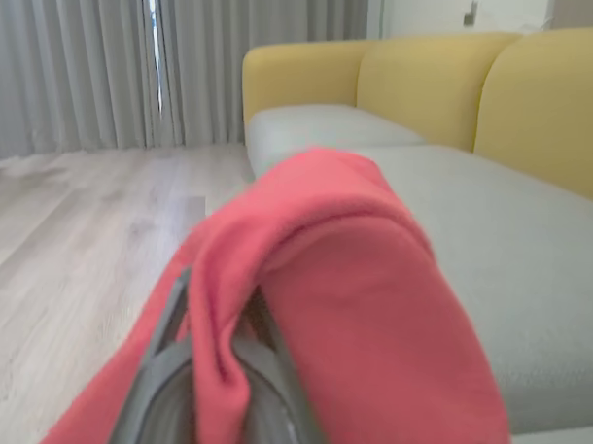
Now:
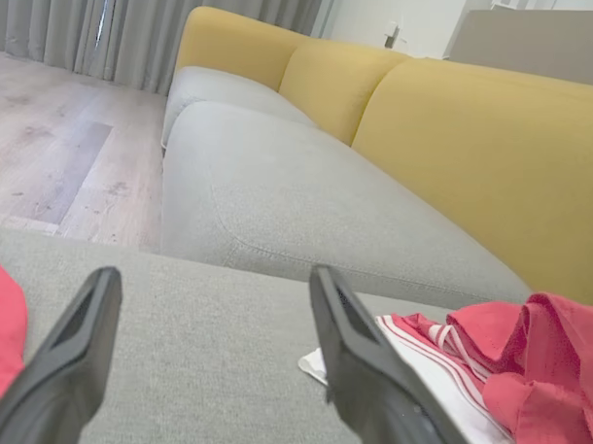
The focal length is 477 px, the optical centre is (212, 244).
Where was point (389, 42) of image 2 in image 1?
[468, 20]
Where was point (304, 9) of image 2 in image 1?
[353, 12]
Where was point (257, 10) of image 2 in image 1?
[304, 30]
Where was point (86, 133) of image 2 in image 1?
[184, 213]
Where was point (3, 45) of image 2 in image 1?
[79, 144]
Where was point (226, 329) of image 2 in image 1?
out of view
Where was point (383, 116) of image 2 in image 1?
[508, 111]
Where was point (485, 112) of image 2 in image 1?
out of view
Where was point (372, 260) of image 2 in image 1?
out of view
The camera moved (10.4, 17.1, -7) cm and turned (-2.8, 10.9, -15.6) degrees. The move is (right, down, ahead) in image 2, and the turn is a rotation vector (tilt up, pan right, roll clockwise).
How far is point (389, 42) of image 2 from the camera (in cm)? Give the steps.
Match in image 1: (468, 20)
Lens distortion: small
With the camera's turn undone = (468, 20) rotated by (2.8, -10.9, 15.6) degrees = (414, 73)
Parallax in y = 73 - 42 = 31 px
Pixels from centre = 73 - 244 = -171 px
Depth = (focal length * move down - pixels from centre * move ahead) / parallax = (477 * 17.1 - (-171) * (-7)) / 31 = (8156.7 - 1197) / 31 = 6959.7 / 31 = 224.5 cm
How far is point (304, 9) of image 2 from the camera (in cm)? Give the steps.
Match in image 1: (353, 12)
Lens distortion: small
With the camera's turn undone = (353, 12) rotated by (2.8, -10.9, 15.6) degrees = (320, 29)
Parallax in y = 29 - 9 = 20 px
Pixels from centre = 29 - 244 = -215 px
Depth = (focal length * move down - pixels from centre * move ahead) / parallax = (477 * 17.1 - (-215) * (-7)) / 20 = (8156.7 - 1505) / 20 = 6651.7 / 20 = 332.6 cm
